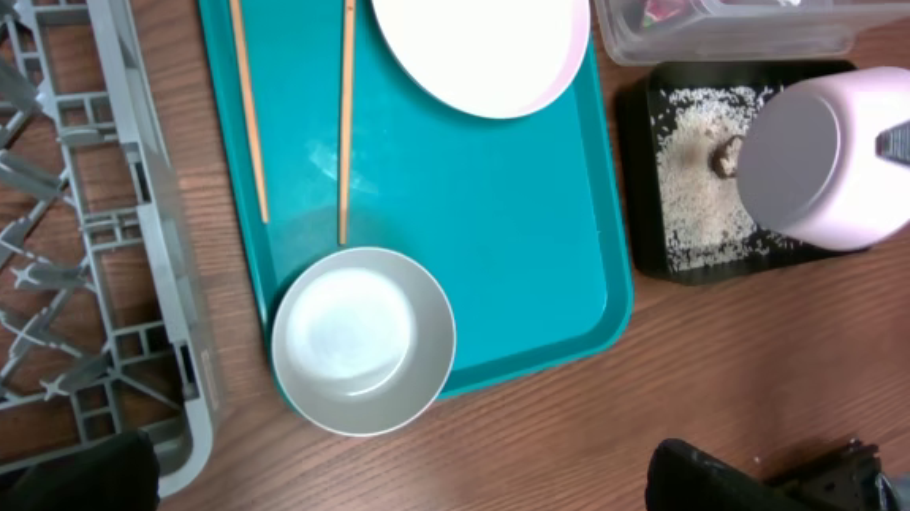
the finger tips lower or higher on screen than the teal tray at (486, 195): lower
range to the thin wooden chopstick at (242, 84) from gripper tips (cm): 31.5
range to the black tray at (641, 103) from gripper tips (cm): 42.2
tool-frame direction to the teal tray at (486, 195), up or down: down
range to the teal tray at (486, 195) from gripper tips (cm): 33.3
